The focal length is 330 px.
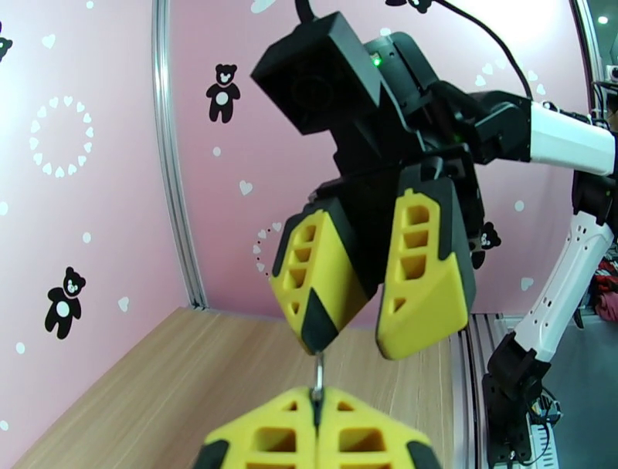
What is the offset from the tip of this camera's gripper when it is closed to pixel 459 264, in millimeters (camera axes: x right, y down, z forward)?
(47, -40, 16)

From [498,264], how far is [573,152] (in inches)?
17.61

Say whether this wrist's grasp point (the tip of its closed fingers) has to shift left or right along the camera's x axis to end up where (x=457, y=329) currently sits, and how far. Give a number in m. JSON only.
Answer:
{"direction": "right", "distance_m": 0.050}

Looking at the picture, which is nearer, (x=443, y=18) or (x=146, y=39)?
(x=443, y=18)

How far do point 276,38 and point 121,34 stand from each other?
1.352 ft

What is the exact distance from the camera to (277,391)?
0.524 m

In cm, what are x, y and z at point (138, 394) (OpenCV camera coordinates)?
(-34.9, 29.7, 50.1)

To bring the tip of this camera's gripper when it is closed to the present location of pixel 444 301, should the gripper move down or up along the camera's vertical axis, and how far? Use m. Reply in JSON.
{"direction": "up", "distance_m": 0.028}

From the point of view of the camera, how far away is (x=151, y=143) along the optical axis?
2.417 ft

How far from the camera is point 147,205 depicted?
74.1 cm

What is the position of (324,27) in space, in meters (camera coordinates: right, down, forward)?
(0.002, -0.084, 0.106)

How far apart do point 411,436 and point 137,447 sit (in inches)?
21.06

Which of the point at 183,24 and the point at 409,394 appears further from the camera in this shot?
the point at 183,24

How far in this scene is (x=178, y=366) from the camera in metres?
0.593

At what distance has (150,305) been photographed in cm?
73.8

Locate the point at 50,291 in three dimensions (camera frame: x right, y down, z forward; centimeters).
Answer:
(-52.4, 9.8, 45.3)

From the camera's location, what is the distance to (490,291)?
0.655m

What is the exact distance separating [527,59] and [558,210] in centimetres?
33.0

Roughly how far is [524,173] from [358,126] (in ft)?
1.865

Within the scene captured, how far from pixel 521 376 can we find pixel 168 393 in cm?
59.0

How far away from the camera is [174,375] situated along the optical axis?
22.26 inches

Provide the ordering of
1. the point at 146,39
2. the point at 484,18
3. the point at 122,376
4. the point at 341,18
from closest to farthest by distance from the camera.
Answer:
the point at 341,18, the point at 484,18, the point at 122,376, the point at 146,39

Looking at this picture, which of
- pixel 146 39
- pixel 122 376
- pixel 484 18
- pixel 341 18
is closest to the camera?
pixel 341 18

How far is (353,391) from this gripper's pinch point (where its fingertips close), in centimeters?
47.0

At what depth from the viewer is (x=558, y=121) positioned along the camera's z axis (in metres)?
0.218

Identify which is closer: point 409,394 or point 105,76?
point 409,394

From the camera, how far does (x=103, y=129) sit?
0.580 metres
